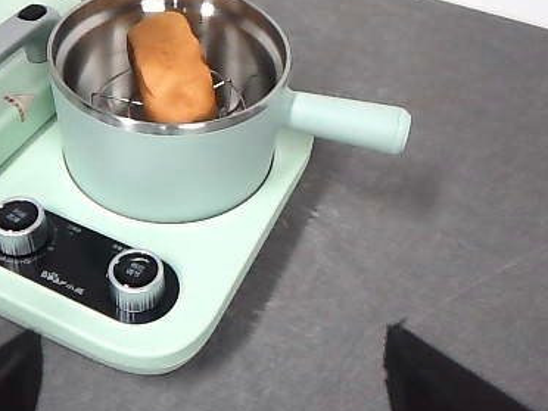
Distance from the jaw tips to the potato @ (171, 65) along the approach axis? About 12.6 inches.
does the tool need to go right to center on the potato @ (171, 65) no
